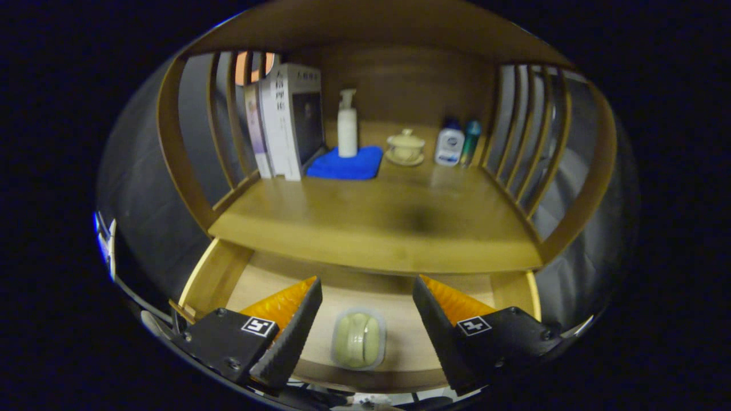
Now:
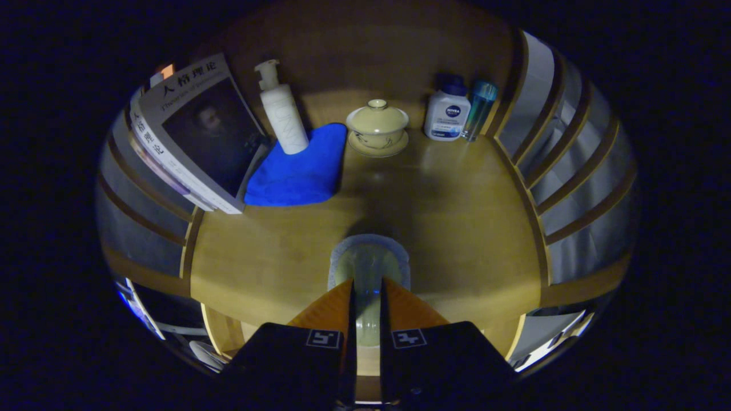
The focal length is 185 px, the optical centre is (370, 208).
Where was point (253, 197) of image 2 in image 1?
[315, 169]
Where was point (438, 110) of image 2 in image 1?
[443, 140]
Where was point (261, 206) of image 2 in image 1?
[317, 177]
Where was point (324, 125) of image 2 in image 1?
[367, 146]
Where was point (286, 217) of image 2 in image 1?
[337, 184]
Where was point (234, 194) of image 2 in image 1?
[301, 165]
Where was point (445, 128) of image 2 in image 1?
[447, 155]
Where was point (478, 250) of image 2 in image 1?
[470, 213]
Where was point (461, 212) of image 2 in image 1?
[456, 195]
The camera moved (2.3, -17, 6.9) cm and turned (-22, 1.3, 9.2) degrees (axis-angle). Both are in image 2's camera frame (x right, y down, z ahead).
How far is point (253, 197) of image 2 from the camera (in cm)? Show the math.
Same point in image 1: (315, 169)
Lens distortion: too large to triangulate
Estimated depth ≈ 21.9 cm
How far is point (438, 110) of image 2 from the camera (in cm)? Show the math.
Same point in image 1: (443, 140)
Lens distortion: too large to triangulate
Estimated depth ≈ 21.1 cm
